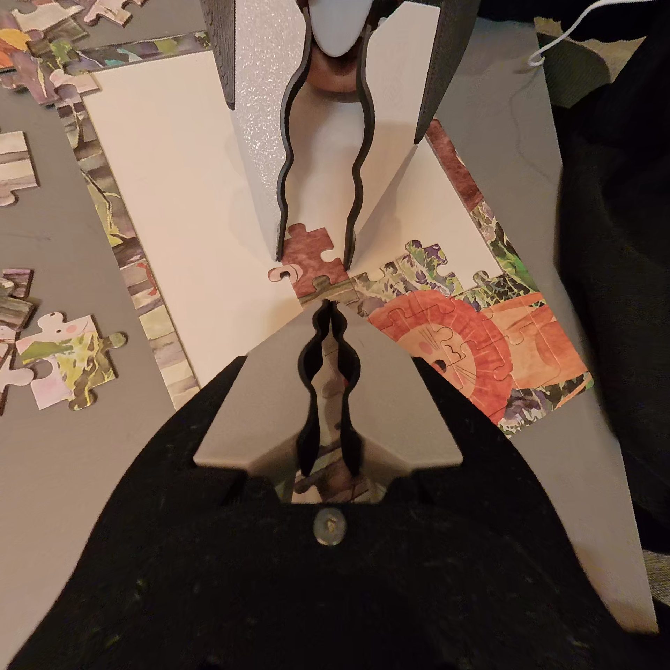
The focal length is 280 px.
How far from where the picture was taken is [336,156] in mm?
176

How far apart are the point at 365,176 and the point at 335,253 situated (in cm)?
4.7

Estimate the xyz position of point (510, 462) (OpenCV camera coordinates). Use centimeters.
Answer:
(4.0, 2.9, 6.5)

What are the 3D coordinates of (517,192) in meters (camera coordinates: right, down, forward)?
(0.125, -0.098, 0.193)

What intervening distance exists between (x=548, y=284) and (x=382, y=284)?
0.366ft

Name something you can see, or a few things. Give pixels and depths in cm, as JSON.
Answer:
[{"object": "grey table", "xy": [43, 489], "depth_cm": 12.0}]

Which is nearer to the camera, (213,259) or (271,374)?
(271,374)

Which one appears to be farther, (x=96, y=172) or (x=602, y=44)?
(x=602, y=44)

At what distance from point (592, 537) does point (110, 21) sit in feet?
1.336

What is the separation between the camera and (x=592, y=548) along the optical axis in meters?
0.150

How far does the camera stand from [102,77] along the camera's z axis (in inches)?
6.38

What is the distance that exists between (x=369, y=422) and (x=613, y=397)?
0.566 feet

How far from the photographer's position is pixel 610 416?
6.51 inches

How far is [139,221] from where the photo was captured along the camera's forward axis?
0.490ft

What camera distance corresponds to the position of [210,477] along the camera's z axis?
0.202 feet

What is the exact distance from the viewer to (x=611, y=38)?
226 millimetres

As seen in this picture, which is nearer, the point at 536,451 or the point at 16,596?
the point at 16,596

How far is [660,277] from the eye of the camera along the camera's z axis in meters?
0.150
